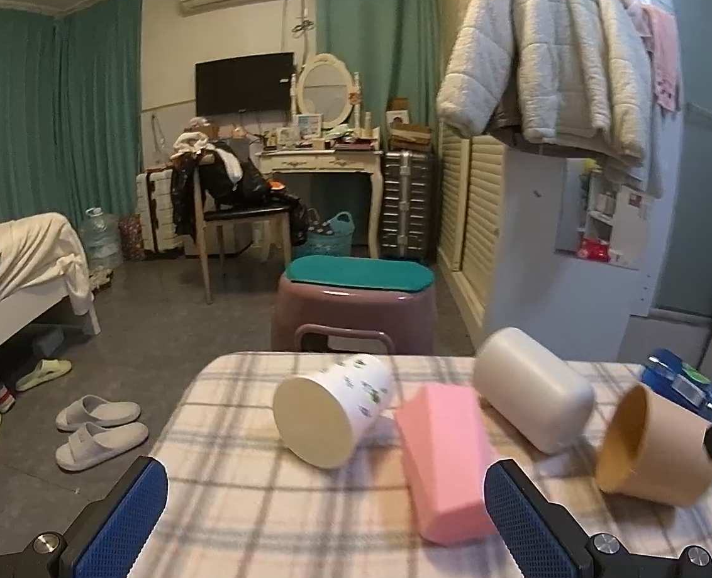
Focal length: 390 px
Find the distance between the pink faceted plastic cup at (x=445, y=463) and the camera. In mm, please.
Approx. 205 millimetres.
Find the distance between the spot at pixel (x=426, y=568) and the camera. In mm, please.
Approx. 182 millimetres.
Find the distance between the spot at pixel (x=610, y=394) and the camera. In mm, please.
Approx. 351 millimetres.
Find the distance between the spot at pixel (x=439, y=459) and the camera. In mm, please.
Approx. 209 millimetres.
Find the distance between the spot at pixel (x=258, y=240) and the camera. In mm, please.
Approx. 2694 millimetres.
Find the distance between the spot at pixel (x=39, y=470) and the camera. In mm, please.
Approx. 718 millimetres.
